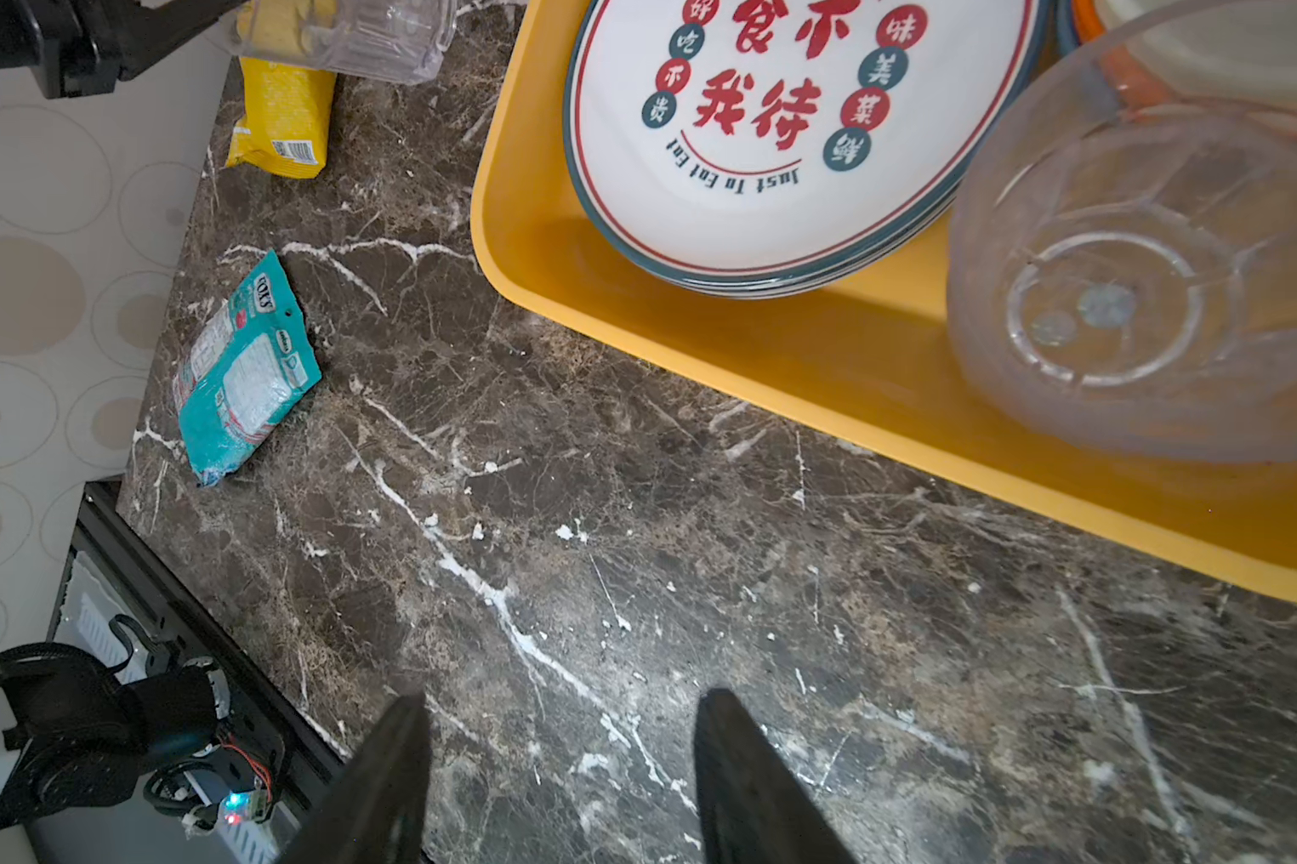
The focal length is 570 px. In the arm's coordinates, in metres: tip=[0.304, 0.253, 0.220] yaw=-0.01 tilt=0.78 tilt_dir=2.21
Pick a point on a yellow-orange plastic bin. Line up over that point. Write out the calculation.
Yellow-orange plastic bin: at (839, 356)
Spot straight below the gripper: (782, 563)
Gap right in the image ~ 0.030 m
Gap up in the image ~ 0.089 m
Image right, in the arm's axes = (cos(yaw), sin(yaw)) = (cos(-0.01), sin(-0.01)) = (1.000, -0.010)
Image up, in the arm's axes = (-sin(yaw), cos(yaw)) = (0.010, 1.000)
Move = gap right * image right + gap up * image up = 0.030 * (1.000, -0.010) + 0.089 * (0.010, 1.000) = (0.031, 0.089) m
Goal = tip + move = (0.304, 0.253) + (0.031, 0.089) = (0.335, 0.342) m
Distance to move = sqrt(0.031**2 + 0.089**2) = 0.094 m
Lined up before moving (within 0.02 m)? 0.094 >= 0.02, so no
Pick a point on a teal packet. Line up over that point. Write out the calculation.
Teal packet: at (249, 367)
Spot straight below the gripper: (782, 563)
Gap right in the image ~ -0.391 m
Gap up in the image ~ 0.120 m
Image right, in the arm's axes = (cos(yaw), sin(yaw)) = (cos(-0.01), sin(-0.01)) = (1.000, -0.010)
Image up, in the arm's axes = (-sin(yaw), cos(yaw)) = (0.010, 1.000)
Move = gap right * image right + gap up * image up = -0.391 * (1.000, -0.010) + 0.120 * (0.010, 1.000) = (-0.390, 0.124) m
Goal = tip + move = (0.304, 0.253) + (-0.390, 0.124) = (-0.086, 0.377) m
Distance to move = sqrt((-0.390)**2 + 0.124**2) = 0.409 m
Lined up before moving (within 0.02 m)? 0.409 >= 0.02, so no
